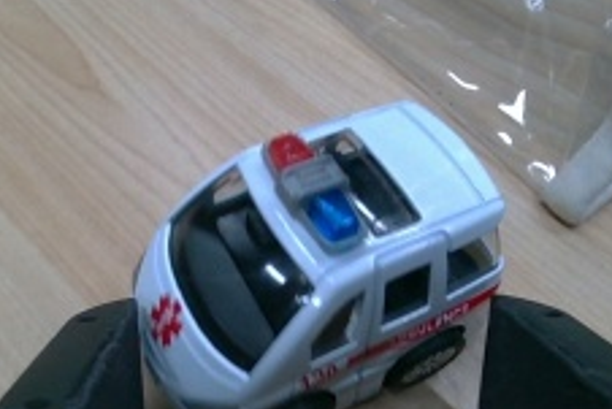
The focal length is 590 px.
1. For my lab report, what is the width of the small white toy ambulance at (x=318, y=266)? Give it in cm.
About 5.9 cm
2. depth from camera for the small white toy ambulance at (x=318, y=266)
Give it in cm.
About 8.5 cm
